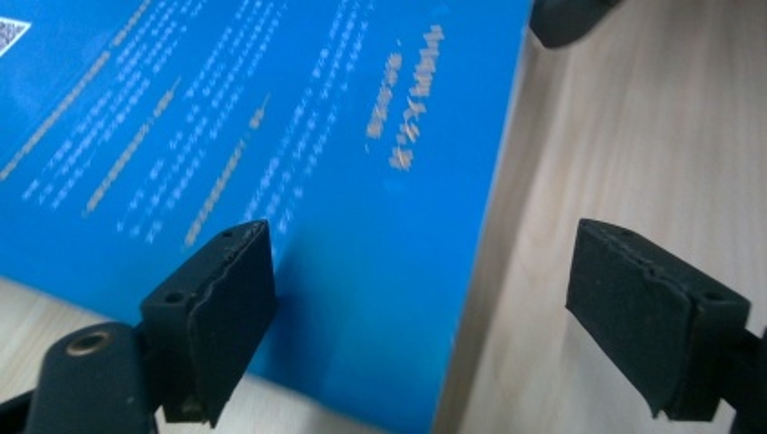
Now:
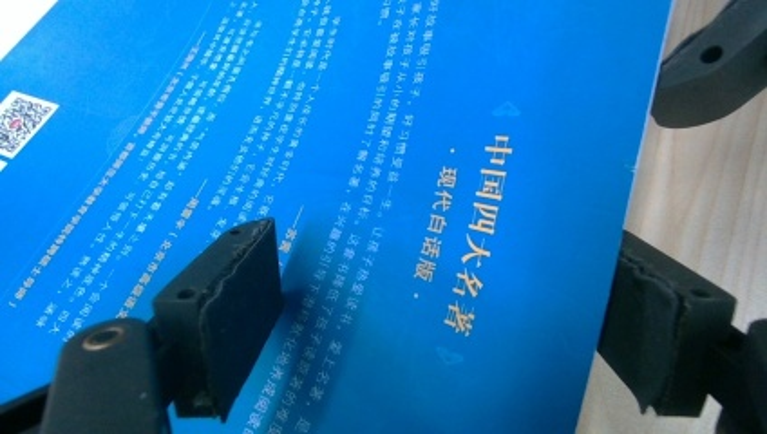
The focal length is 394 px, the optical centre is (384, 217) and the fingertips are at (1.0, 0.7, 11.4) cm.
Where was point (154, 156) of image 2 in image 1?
[130, 62]
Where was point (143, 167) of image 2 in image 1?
[120, 70]
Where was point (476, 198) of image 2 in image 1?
[416, 71]
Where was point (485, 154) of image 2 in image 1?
[423, 40]
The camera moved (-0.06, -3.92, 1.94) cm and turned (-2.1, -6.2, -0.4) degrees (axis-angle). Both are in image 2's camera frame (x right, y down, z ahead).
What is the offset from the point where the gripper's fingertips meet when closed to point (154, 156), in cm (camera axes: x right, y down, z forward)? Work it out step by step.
In image 1: (130, 62)
Lens distortion: small
Without the rotation = (130, 62) rotated by (2.1, 6.2, 0.4) degrees = (185, 53)
Parallax in y = 53 - 156 = -103 px
Pixels from centre = 53 - 217 = -164 px
Depth = (focal length · move down - pixels from centre · move ahead) / parallax = (394 · (-3.92) - (-164) · 1.94) / (-103) = (-1544.48 - (-318.16)) / (-103) = -1226.32 / (-103) = 11.9 cm
Right of the camera = (x - centre x) · depth / focal length = (154 - 384) · 11.9 / 394 = -6.9 cm
Down from the camera = (y - centre y) · depth / focal length = (156 - 217) · 11.9 / 394 = -1.8 cm
Offset = (right, down, depth) - fingertips = (-6.9, -1.8, 11.9) - (1.0, 0.7, 11.4) = (-7.9, -2.5, 0.5) cm
Between the fingers? no
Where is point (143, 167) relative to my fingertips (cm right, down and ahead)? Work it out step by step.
In image 1: (120, 70)
Lens distortion: small
Without the rotation = (120, 70) rotated by (2.1, 6.2, 0.4) degrees = (176, 62)
Parallax in y = 62 - 167 = -105 px
Pixels from centre = 62 - 217 = -155 px
Depth = (focal length · move down - pixels from centre · move ahead) / parallax = (394 · (-3.92) - (-155) · 1.94) / (-105) = (-1544.48 - (-300.7)) / (-105) = -1243.78 / (-105) = 11.8 cm
Right of the camera = (x - centre x) · depth / focal length = (143 - 384) · 11.8 / 394 = -7.2 cm
Down from the camera = (y - centre y) · depth / focal length = (167 - 217) · 11.8 / 394 = -1.5 cm
Offset = (right, down, depth) - fingertips = (-7.2, -1.5, 11.8) - (1.0, 0.7, 11.4) = (-8.2, -2.2, 0.4) cm
Between the fingers? no
